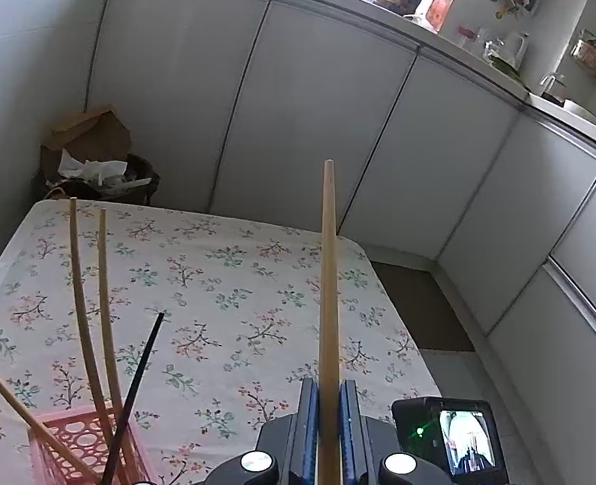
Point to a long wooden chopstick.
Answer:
(330,269)

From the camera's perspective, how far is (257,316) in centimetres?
45.4

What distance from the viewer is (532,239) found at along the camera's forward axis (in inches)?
34.03

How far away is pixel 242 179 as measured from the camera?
100.5cm

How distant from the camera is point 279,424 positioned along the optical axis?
0.305 feet

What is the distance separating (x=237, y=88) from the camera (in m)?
0.862

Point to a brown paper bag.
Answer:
(92, 155)

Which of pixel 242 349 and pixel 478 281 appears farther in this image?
pixel 478 281

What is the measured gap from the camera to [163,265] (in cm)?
47.5

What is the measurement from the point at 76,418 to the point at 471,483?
251 mm

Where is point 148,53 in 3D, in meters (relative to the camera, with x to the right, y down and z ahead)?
(-0.369, -0.475, 0.771)

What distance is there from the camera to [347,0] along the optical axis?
75.5 cm

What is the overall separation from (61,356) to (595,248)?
1.013 meters

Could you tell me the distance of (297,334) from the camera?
0.448 metres

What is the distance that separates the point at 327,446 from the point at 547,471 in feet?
3.093

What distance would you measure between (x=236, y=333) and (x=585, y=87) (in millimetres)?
1650

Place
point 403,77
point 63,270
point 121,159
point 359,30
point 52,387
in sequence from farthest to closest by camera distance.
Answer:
1. point 403,77
2. point 359,30
3. point 121,159
4. point 63,270
5. point 52,387

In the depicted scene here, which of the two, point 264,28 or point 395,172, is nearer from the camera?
point 264,28

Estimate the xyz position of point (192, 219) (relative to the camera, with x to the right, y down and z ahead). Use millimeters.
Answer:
(-169, -40, 576)

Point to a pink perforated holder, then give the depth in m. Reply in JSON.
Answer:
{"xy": [78, 445], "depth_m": 0.197}
